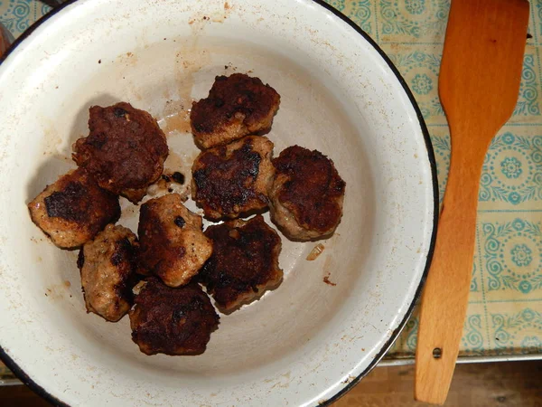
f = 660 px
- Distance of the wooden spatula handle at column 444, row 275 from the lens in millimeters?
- 473mm
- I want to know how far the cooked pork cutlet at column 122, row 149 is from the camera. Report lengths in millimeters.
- 435mm
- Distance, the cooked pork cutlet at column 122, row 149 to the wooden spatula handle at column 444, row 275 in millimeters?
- 243mm
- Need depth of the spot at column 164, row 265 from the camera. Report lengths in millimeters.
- 422mm
